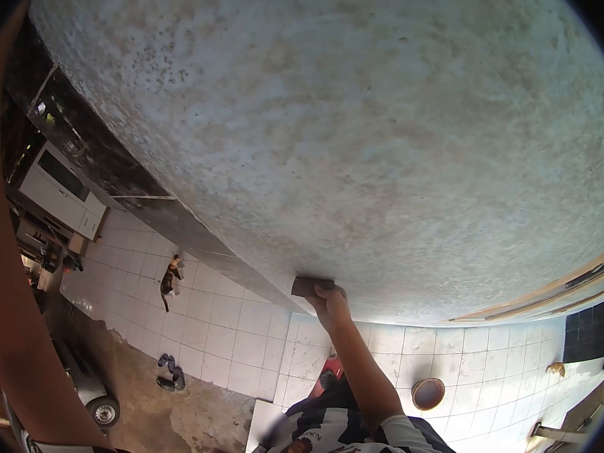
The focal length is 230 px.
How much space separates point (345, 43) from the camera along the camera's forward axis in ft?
0.299

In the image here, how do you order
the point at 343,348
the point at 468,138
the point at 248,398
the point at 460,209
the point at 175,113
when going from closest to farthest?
the point at 468,138, the point at 175,113, the point at 460,209, the point at 343,348, the point at 248,398

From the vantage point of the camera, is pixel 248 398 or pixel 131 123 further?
pixel 248 398

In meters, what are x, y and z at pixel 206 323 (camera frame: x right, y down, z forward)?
(-0.956, 0.981, 2.051)

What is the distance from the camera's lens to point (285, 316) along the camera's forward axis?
1.935 m

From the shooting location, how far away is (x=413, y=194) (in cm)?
19.9

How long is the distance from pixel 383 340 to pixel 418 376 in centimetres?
48.9

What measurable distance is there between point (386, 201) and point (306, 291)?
37.4 centimetres

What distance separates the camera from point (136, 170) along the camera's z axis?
0.767ft

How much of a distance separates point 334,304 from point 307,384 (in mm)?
1603

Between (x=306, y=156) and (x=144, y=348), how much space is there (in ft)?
9.680

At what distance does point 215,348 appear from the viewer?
1913mm

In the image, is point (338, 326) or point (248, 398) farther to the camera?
point (248, 398)

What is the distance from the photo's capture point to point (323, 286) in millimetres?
537

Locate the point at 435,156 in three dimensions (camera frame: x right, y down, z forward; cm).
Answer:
(10.2, -5.4, 15.0)

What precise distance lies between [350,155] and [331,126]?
0.032 m

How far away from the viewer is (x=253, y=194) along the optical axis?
0.832 feet

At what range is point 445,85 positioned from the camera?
0.314ft

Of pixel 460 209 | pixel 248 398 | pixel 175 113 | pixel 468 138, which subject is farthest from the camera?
pixel 248 398

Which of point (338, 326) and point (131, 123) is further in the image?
point (338, 326)

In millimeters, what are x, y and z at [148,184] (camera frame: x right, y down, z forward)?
(-210, -59, 265)

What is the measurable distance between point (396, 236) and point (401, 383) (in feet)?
6.190

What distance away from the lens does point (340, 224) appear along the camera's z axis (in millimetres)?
283
